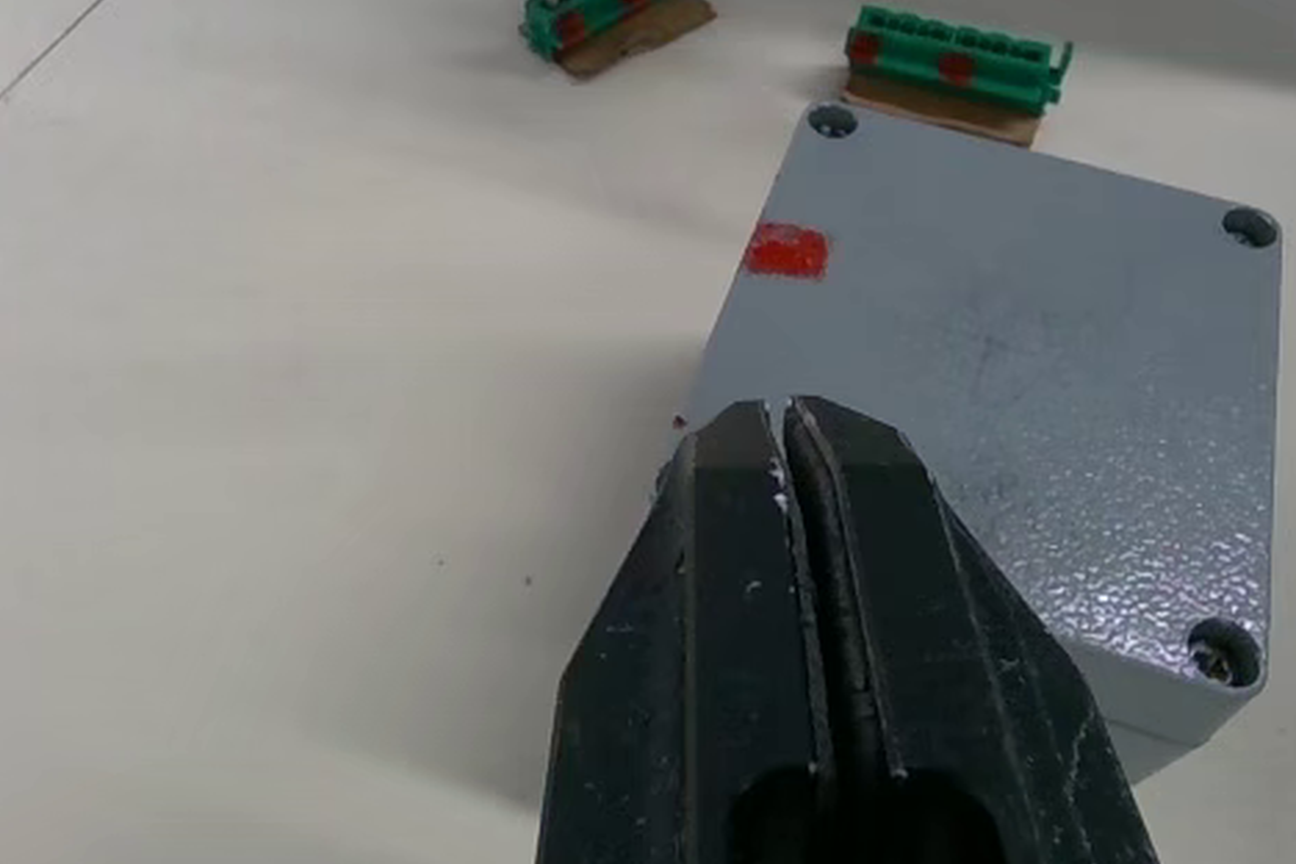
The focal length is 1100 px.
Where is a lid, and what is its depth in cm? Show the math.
Pixel: (1037, 408)
Edge pixels: (698, 365), (1272, 514)
Apparent size = sqrt((1272 - 698)^2 + (514 - 365)^2) = 593 px
Actual size ≈ 7.1 cm
Distance from the camera = focal length * actual size / apparent size = 1100 * 7.1 / 593 = 13.2 cm
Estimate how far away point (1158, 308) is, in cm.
14.6
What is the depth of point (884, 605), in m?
0.065
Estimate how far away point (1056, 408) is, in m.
0.135
